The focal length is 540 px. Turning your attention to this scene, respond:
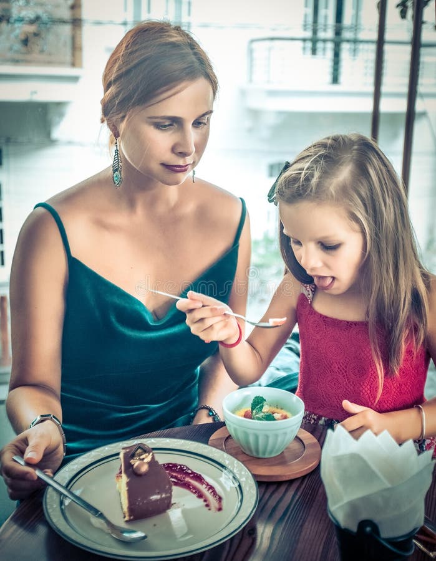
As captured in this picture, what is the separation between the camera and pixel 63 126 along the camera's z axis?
4.15 ft

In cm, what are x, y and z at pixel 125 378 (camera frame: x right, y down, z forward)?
(-23, 24, 133)

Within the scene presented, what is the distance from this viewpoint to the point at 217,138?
52.7 inches

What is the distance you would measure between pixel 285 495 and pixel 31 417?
530mm

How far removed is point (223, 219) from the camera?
1394 mm

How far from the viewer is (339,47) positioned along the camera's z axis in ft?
4.89

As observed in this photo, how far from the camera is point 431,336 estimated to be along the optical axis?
1184 millimetres

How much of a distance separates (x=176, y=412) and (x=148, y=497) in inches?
24.7

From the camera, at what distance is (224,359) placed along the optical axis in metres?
1.25

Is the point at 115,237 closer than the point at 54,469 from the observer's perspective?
No

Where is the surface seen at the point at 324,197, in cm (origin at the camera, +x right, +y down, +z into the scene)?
(21, -17, 108)

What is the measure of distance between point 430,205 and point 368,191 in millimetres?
1008

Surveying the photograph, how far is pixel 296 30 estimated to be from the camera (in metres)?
1.42

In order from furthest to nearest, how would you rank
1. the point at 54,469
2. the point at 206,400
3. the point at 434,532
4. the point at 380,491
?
the point at 206,400
the point at 54,469
the point at 434,532
the point at 380,491

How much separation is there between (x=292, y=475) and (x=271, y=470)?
3cm

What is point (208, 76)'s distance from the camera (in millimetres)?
1189

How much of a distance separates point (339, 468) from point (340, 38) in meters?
1.25

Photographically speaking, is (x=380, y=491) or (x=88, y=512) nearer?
(x=380, y=491)

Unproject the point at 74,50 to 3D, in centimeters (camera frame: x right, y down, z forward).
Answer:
(-33, -52, 122)

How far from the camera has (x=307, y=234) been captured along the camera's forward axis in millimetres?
1090

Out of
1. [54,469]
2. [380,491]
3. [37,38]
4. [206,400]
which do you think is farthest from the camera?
[206,400]

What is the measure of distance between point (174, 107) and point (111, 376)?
2.13 ft

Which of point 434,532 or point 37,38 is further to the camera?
point 37,38
